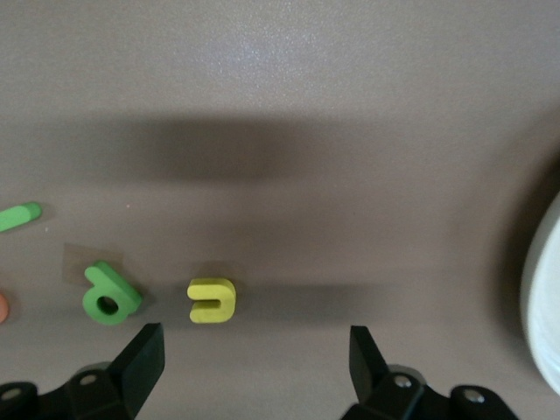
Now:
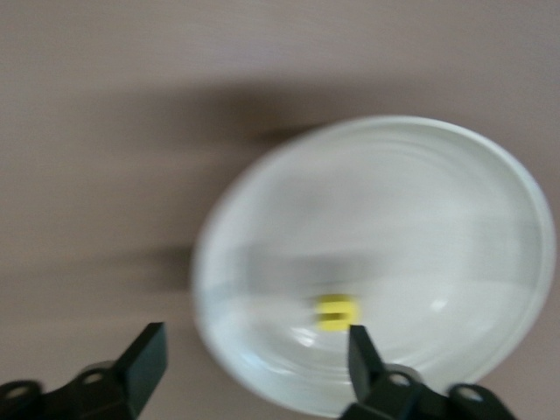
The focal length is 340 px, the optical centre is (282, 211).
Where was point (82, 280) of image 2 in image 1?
[346, 238]
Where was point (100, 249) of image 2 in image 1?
[382, 200]
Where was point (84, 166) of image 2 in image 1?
[403, 92]
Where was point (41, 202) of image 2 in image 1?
[335, 134]
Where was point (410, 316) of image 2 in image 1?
out of view
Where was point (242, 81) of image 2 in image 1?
out of view
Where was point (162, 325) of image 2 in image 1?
on the gripper
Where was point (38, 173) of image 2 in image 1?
[346, 96]
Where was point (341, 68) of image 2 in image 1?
out of view
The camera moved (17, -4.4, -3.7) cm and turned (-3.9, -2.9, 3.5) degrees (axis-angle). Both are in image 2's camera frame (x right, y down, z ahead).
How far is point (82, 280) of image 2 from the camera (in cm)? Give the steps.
Same point in image 1: (346, 238)
Lens distortion: small
With the camera's turn undone = (346, 238) rotated by (3.9, 2.9, -3.5) degrees = (365, 210)
Disparity in x = 365 − 82 = 283 px
Pixels from centre = 365 − 282 = 83 px
Depth = (focal length × move right − pixels from centre × move ahead) ÷ disparity = (340 × 17 − 83 × (-3.7)) ÷ 283 = (5780 − (-307.1)) ÷ 283 = 6087.1 ÷ 283 = 21.5 cm
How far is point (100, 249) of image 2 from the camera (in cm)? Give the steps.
Same point in image 1: (382, 200)
Lens distortion: small
With the camera's turn undone = (382, 200) rotated by (3.9, 2.9, -3.5) degrees = (400, 170)
Disparity in x = 400 − 100 = 300 px
Pixels from centre = 400 − 282 = 118 px
Depth = (focal length × move right − pixels from centre × move ahead) ÷ disparity = (340 × 17 − 118 × (-3.7)) ÷ 300 = (5780 − (-436.6)) ÷ 300 = 6216.6 ÷ 300 = 20.7 cm
